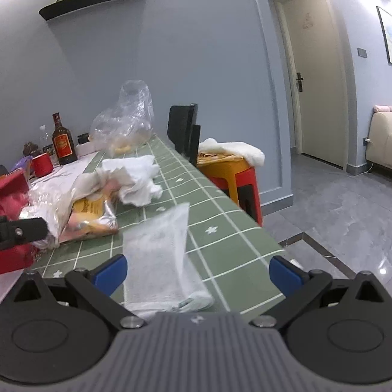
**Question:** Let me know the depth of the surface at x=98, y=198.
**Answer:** Somewhere near 12.3 in.

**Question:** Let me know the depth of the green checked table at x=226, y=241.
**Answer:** Somewhere near 8.8 in.

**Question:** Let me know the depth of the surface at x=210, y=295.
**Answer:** Somewhere near 6.2 in.

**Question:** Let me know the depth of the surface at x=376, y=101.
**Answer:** Somewhere near 63.8 in.

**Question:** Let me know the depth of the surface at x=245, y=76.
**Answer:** Somewhere near 46.3 in.

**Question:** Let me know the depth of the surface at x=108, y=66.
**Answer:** Somewhere near 37.2 in.

